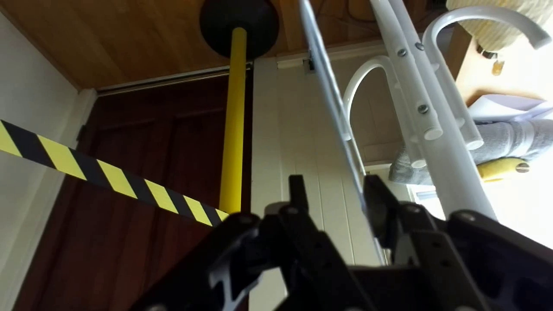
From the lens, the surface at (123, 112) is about 1.6 m away.
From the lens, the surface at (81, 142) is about 1.6 m away.
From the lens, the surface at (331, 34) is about 1.5 m away.
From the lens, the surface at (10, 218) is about 1.2 m away.
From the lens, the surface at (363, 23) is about 1.4 m away.
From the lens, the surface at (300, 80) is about 1.5 m away.
